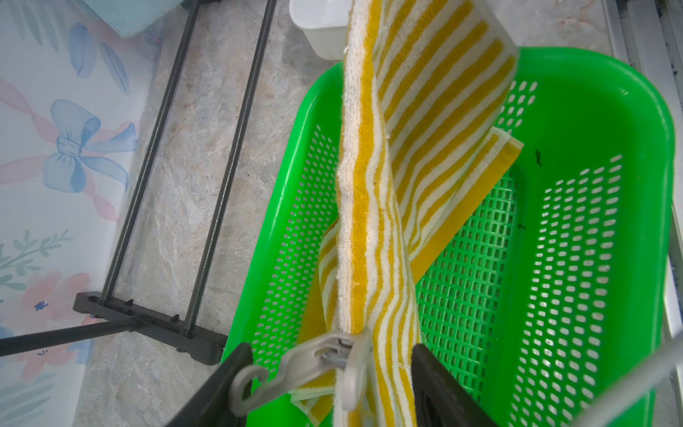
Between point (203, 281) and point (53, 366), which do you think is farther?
point (53, 366)

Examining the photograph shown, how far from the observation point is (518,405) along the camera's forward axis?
0.19m

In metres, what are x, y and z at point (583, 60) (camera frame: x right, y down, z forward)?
(0.177, -0.105, 0.171)

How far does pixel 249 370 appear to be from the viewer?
0.08 m

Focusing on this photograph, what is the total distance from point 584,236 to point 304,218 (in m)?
0.23

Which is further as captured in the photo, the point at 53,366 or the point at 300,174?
the point at 53,366

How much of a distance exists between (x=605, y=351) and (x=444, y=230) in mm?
131

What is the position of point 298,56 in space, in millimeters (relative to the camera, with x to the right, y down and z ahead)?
(-60, -238, 379)

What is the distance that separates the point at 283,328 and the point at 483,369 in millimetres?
195

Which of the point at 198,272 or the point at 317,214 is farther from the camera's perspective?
the point at 198,272

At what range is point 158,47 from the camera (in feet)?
1.69

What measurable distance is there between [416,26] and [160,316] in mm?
435

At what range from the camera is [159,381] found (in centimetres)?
33.9

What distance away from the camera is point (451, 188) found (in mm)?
208

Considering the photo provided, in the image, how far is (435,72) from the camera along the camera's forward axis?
0.15m

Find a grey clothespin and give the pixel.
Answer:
(321, 361)

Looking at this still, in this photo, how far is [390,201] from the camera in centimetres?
11.3

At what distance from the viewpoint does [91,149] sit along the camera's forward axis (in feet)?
1.40
